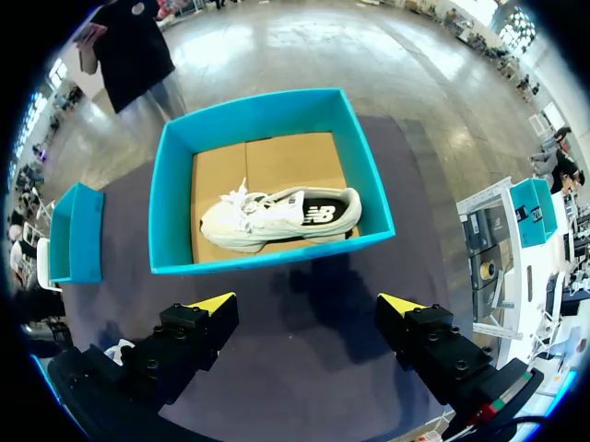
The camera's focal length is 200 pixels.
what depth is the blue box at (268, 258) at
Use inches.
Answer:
It's about 9.3 inches away.
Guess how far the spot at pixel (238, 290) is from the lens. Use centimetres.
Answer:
Estimated at 35.6 centimetres.
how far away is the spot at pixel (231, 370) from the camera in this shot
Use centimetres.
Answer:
Depth: 31.5 centimetres.
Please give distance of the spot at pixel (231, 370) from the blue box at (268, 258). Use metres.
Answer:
~0.312 metres
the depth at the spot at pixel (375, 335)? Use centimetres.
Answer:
The spot at pixel (375, 335) sits about 34.7 centimetres away.
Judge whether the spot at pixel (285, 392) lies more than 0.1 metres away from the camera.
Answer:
yes
